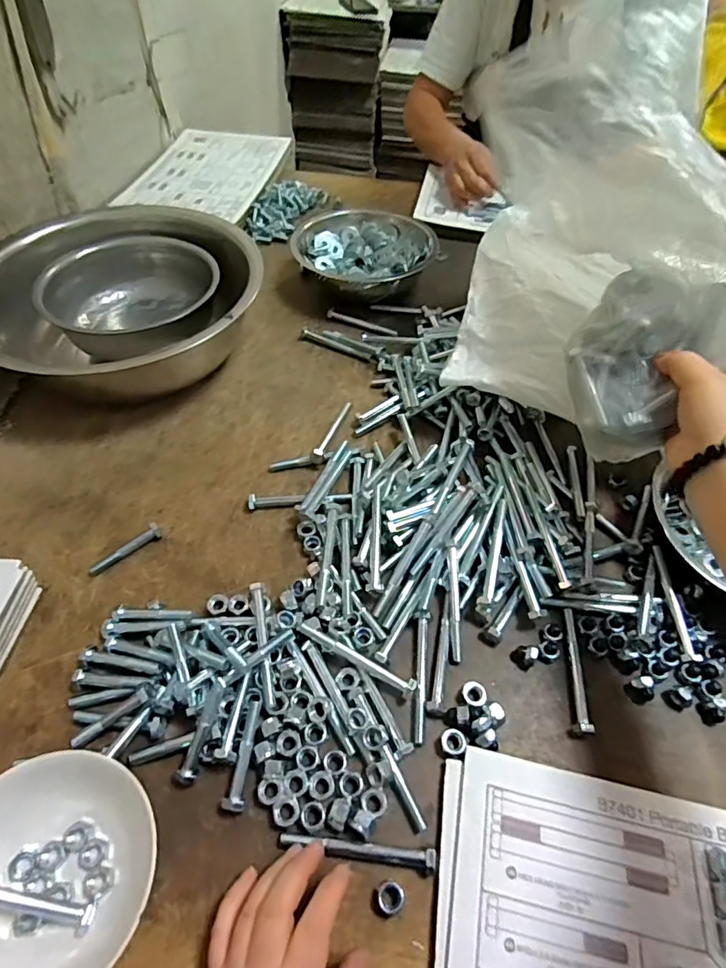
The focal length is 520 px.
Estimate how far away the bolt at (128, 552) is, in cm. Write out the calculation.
Endpoints: (91, 577), (160, 529)
True span ~ 8.1 cm
Span in pixels = sqrt((160 - 91)**2 + (577 - 529)**2) = 84 px
Distance = focal length * true span / span in pixels = 520 * 8.1 / 84 = 50.1 cm
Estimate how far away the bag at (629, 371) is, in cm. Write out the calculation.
Endpoints: (649, 271), (596, 458)
True span ~ 15.1 cm
Span in pixels = sqrt((649 - 596)**2 + (458 - 271)**2) = 194 px
Distance = focal length * true span / span in pixels = 520 * 15.1 / 194 = 40.5 cm
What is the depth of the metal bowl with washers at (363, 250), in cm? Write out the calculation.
Endpoints: (289, 238), (435, 258)
True span ~ 21.9 cm
Span in pixels = sqrt((435 - 289)**2 + (258 - 238)**2) = 147 px
Distance = focal length * true span / span in pixels = 520 * 21.9 / 147 = 77.5 cm
